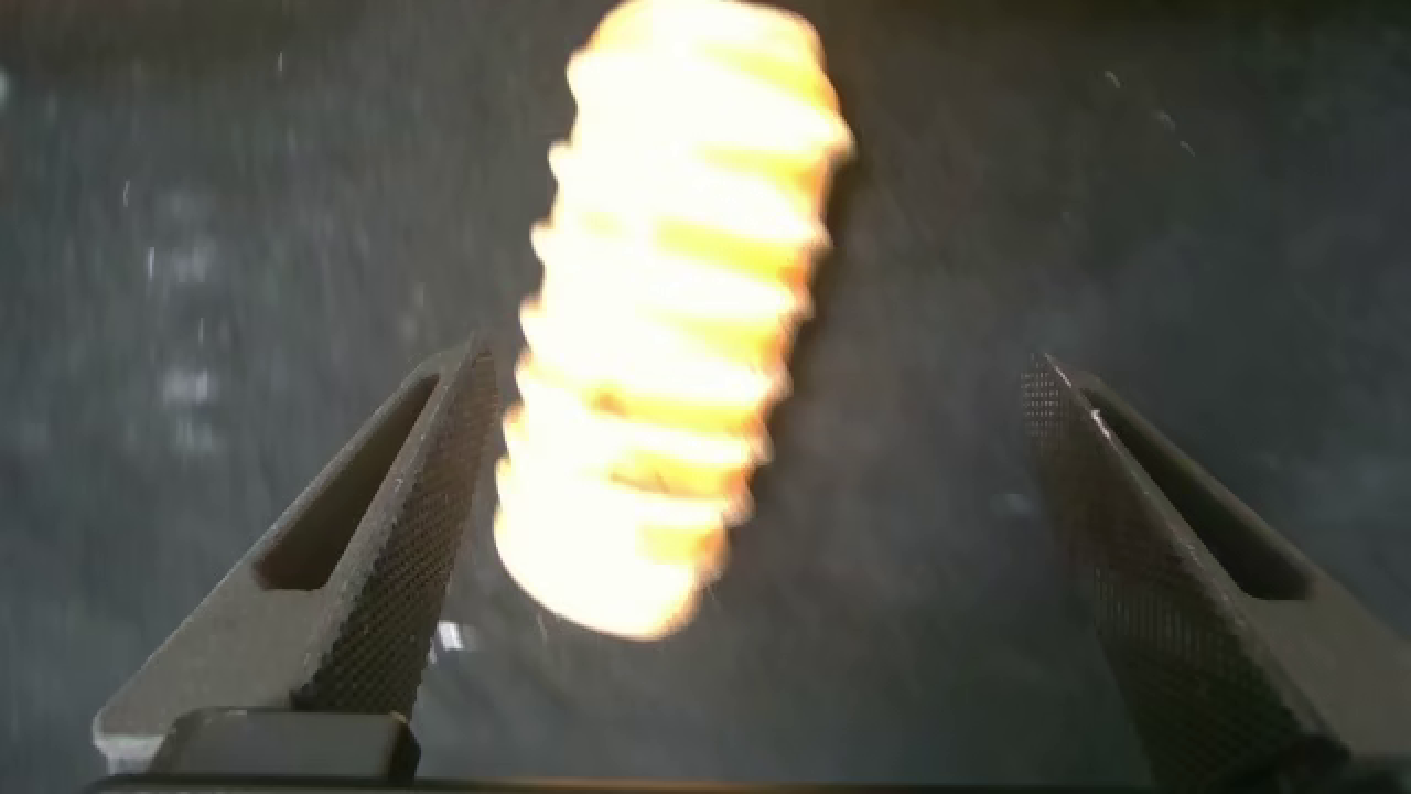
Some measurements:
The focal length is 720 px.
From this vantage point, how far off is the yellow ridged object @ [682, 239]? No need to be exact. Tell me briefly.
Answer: Around 151 mm.
